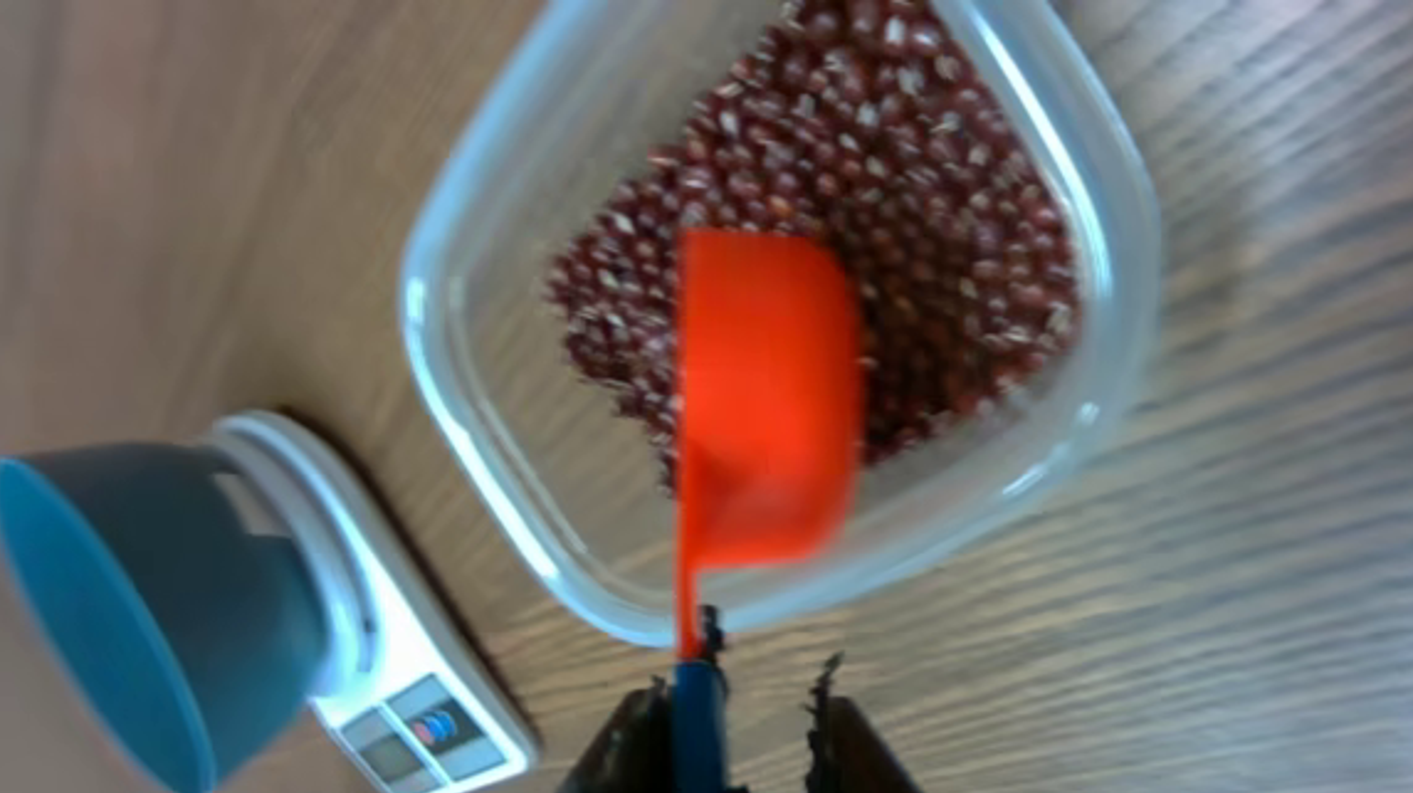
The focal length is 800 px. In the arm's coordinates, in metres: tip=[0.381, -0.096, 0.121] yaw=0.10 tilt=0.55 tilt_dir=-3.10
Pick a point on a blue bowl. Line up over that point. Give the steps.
Blue bowl: at (164, 581)
Going straight down, the gripper lands at: (929, 536)
Error right in the image ≈ -0.281 m
Error up in the image ≈ -0.094 m
Image right, in the arm's axes = (cos(yaw), sin(yaw)) = (cos(0.10), sin(0.10)) = (0.995, 0.100)
Image up, in the arm's axes = (-sin(yaw), cos(yaw)) = (-0.100, 0.995)
Move = error right · image right + error up · image up = -0.281 · (0.995, 0.100) + (-0.094) · (-0.100, 0.995) = (-0.270, -0.122) m
New position = tip + move = (0.381, -0.096) + (-0.270, -0.122) = (0.111, -0.218) m
Length of the move = √((-0.270)² + (-0.122)²) = 0.296 m
Already lined up (within 0.02 m)? 0.296 ≥ 0.02, so no
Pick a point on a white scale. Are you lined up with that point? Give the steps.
White scale: at (416, 715)
Going straight down, the gripper lands at: (929, 536)
Error right in the image ≈ -0.265 m
Error up in the image ≈ -0.207 m
Image right, in the arm's axes = (cos(yaw), sin(yaw)) = (cos(0.10), sin(0.10)) = (0.995, 0.100)
Image up, in the arm's axes = (-sin(yaw), cos(yaw)) = (-0.100, 0.995)
Move = error right · image right + error up · image up = -0.265 · (0.995, 0.100) + (-0.207) · (-0.100, 0.995) = (-0.243, -0.232) m
New position = tip + move = (0.381, -0.096) + (-0.243, -0.232) = (0.138, -0.328) m
Length of the move = √((-0.243)² + (-0.232)²) = 0.336 m
Lined up (within 0.02 m)? 0.336 ≥ 0.02, so no
